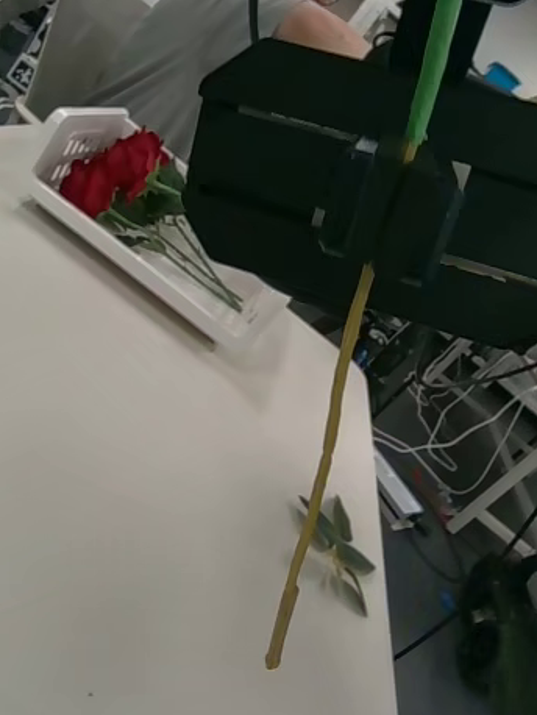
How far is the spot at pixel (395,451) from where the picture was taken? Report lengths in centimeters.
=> About 319.4 centimeters from the camera.
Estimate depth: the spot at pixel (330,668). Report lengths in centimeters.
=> About 49.4 centimeters from the camera.
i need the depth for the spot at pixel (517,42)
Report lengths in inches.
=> Looks like 198.1 inches.
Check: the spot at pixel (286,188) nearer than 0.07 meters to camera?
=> no
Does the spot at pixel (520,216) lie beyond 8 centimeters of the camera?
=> yes
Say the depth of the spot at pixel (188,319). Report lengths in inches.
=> Roughly 30.0 inches.
